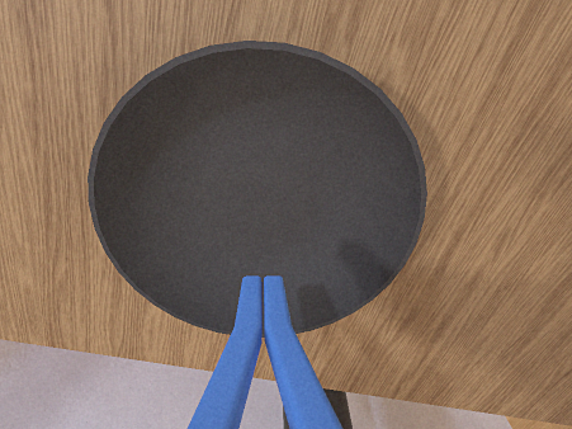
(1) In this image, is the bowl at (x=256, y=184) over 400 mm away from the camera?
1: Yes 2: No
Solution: 2
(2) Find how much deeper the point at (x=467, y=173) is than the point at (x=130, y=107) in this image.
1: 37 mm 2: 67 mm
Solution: 2
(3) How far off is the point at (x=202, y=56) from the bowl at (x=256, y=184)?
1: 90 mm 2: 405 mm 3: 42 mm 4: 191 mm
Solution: 1
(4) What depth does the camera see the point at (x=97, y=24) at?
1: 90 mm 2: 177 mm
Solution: 2
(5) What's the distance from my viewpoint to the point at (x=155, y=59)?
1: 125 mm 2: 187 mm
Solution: 2
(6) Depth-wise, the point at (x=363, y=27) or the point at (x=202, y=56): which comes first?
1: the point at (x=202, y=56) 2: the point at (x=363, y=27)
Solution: 1
